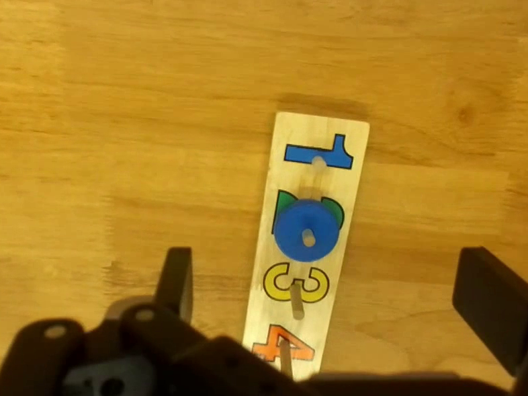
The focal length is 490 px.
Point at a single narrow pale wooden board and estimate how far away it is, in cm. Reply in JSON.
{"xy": [317, 314], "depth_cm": 31.5}
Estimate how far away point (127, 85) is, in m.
0.280
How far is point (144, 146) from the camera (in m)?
0.290
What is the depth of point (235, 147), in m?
0.288
